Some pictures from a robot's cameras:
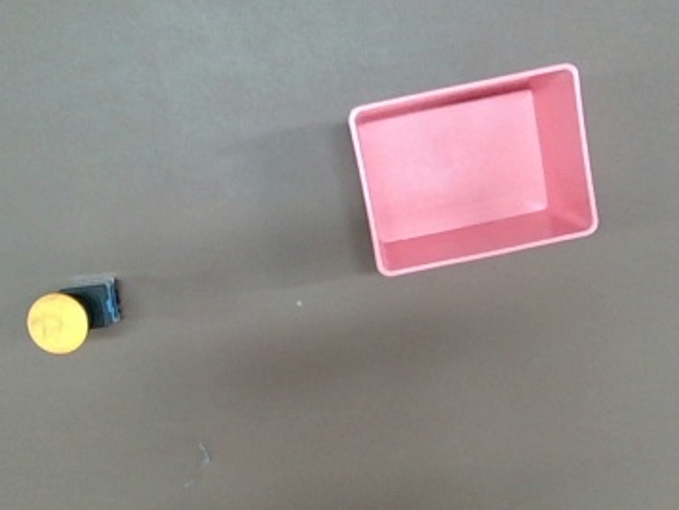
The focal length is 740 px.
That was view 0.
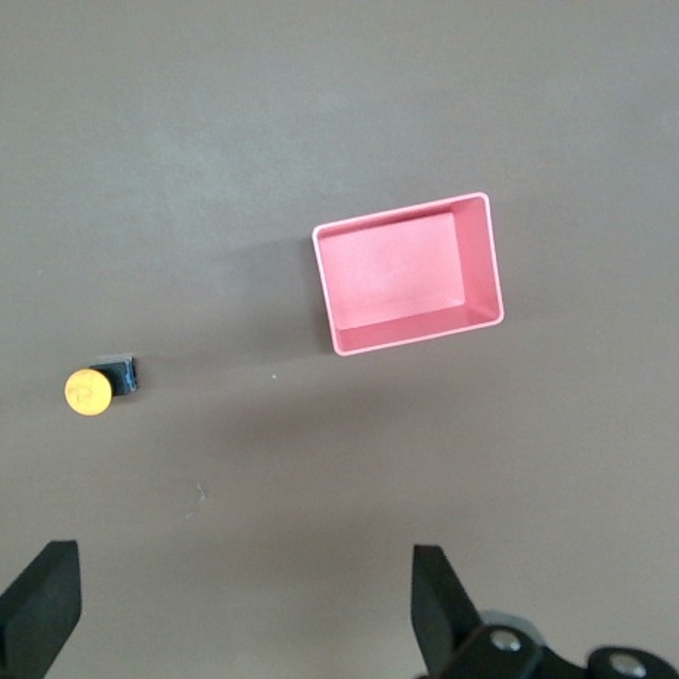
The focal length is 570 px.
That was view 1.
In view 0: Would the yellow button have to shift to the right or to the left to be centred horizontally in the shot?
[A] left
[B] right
[B]
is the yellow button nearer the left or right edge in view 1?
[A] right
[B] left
[B]
